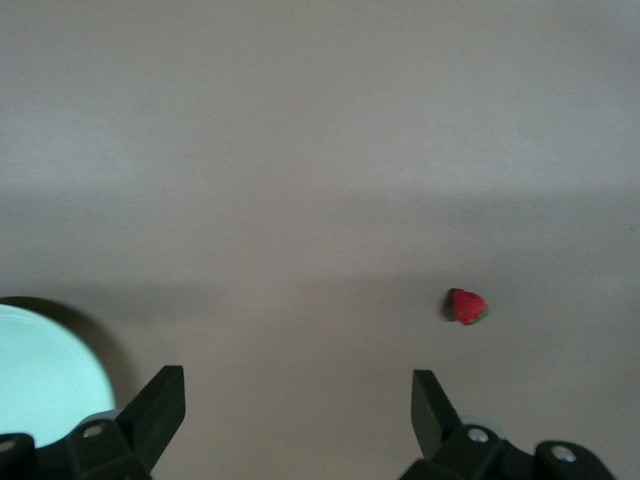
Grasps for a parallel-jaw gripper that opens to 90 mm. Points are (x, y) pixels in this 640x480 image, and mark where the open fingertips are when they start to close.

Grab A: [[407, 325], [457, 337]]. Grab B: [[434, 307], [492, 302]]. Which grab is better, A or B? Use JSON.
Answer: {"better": "B", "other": "misses"}

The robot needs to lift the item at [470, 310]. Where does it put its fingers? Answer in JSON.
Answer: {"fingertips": [[449, 327], [477, 283]]}

